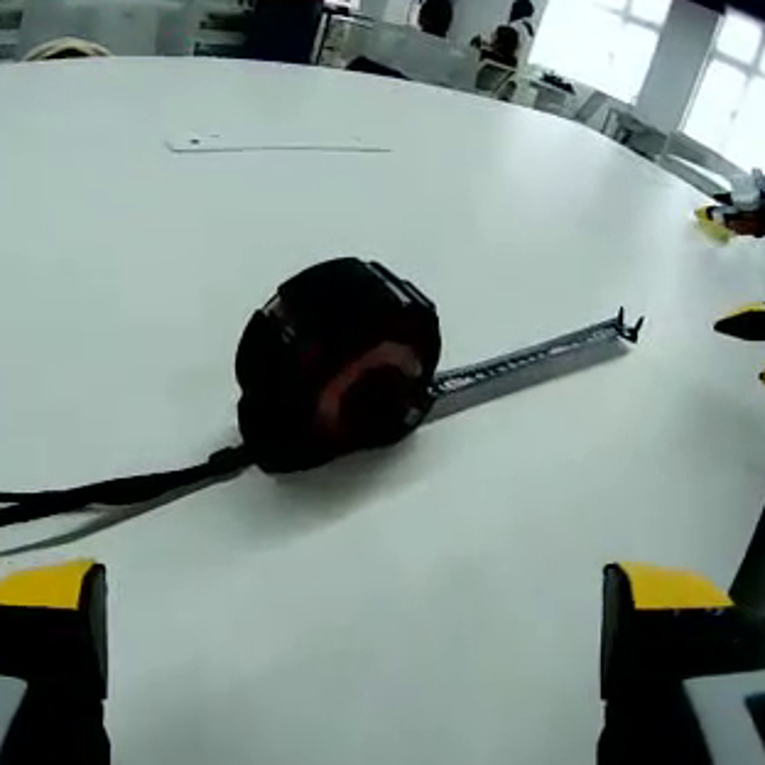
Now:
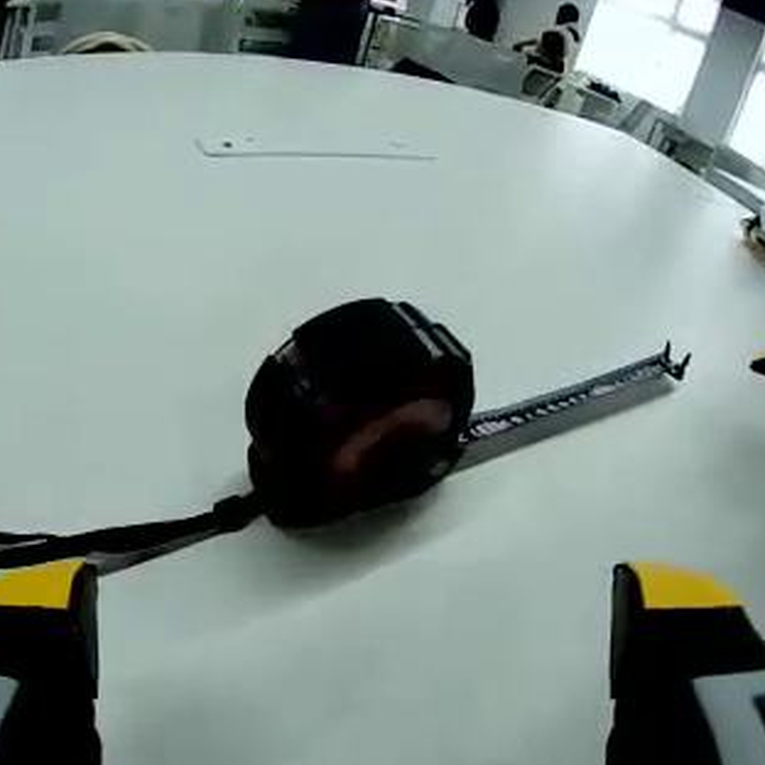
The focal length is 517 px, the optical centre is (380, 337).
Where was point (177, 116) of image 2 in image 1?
[144, 116]
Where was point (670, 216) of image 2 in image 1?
[626, 200]
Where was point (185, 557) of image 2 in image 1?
[182, 505]
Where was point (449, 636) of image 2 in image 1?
[433, 568]
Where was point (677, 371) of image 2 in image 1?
[631, 334]
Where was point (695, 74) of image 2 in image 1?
[648, 64]
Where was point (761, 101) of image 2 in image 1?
[715, 88]
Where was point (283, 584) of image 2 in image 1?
[275, 526]
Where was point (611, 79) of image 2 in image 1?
[565, 71]
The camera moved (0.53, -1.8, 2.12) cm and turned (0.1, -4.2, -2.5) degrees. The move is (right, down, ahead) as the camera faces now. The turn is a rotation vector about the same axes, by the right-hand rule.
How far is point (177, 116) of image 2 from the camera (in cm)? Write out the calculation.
Same point in image 1: (144, 116)
Lens distortion: too large to triangulate
Estimated depth ≈ 54.3 cm
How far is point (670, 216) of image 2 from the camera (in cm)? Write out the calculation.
Same point in image 1: (626, 200)
Lens distortion: too large to triangulate
Estimated depth ≈ 82.7 cm
